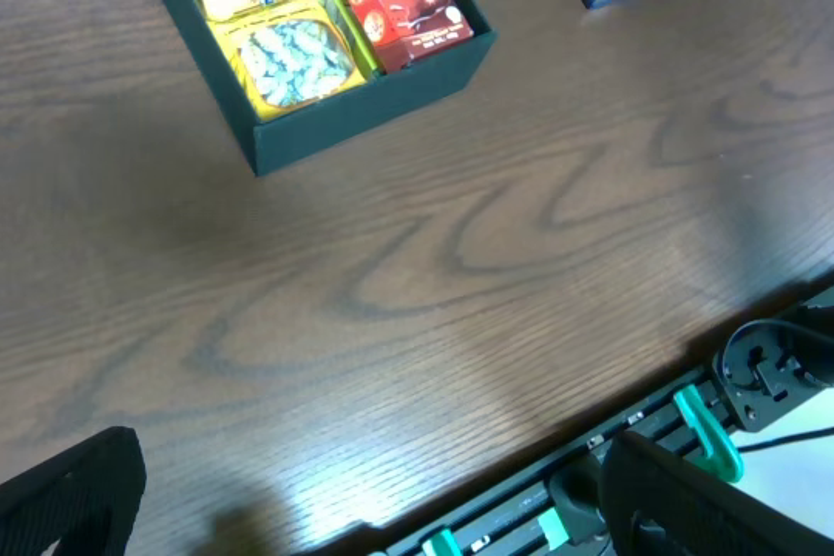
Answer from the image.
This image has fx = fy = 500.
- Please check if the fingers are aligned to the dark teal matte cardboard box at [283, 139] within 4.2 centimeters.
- Nope.
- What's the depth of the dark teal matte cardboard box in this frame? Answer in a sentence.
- The distance from the camera to the dark teal matte cardboard box is 36.0 centimeters.
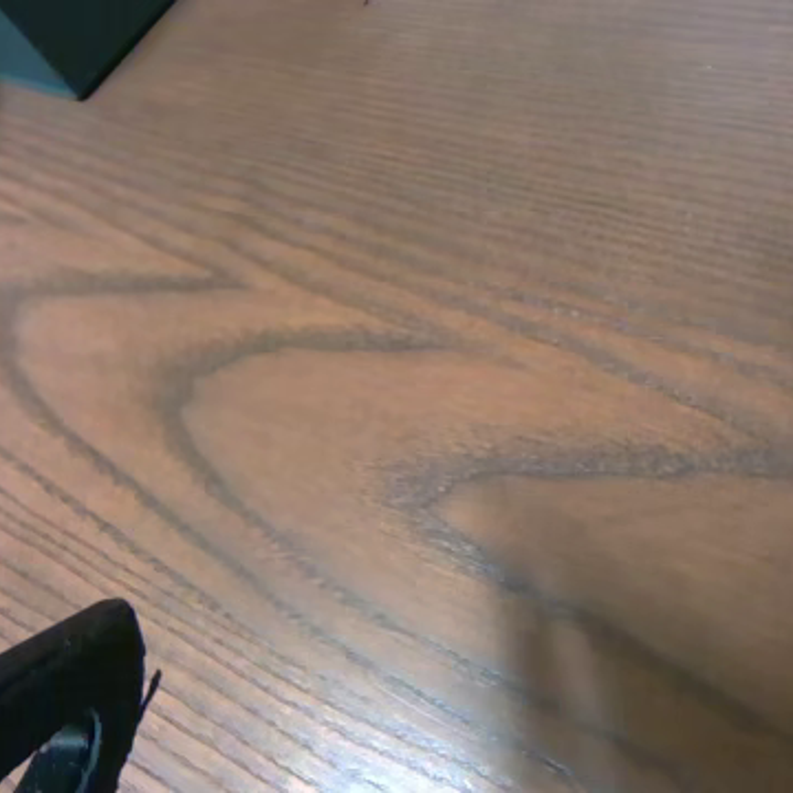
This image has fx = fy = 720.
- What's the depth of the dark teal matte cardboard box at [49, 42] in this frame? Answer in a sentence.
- The distance from the camera to the dark teal matte cardboard box is 29.8 centimeters.
